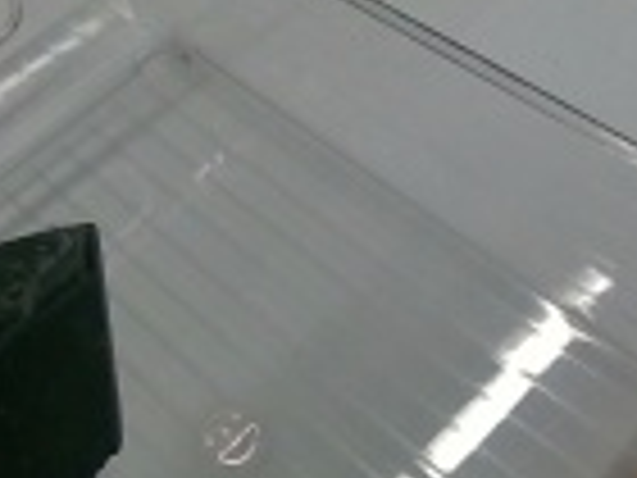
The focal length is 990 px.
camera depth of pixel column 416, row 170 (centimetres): 28.4
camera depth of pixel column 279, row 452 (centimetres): 24.7
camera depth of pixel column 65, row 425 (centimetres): 8.3
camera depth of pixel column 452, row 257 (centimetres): 26.4
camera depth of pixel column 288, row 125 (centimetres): 30.4
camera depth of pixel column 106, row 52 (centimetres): 34.4
